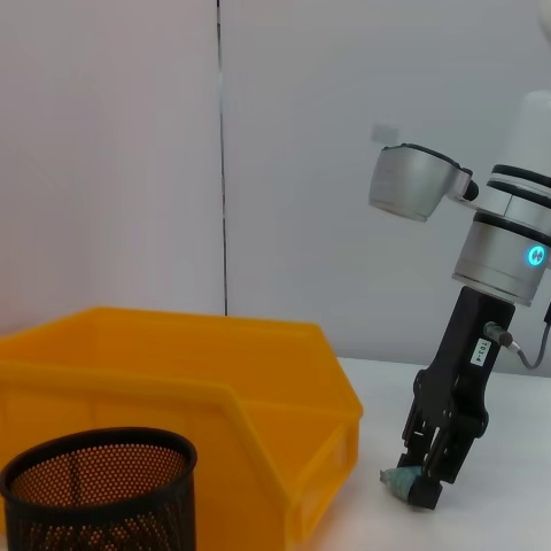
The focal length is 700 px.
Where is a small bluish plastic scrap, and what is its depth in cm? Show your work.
Location: (396, 483)
Edge pixels: (401, 467), (401, 499)
Apparent span = 499 − 467 = 32 px
Real span ≈ 2.2 cm
Depth = focal length × real span ÷ apparent span = 700 × 2.2 ÷ 32 = 48.1 cm
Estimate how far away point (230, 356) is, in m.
0.502
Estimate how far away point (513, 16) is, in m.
0.745
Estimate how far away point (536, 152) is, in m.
0.433
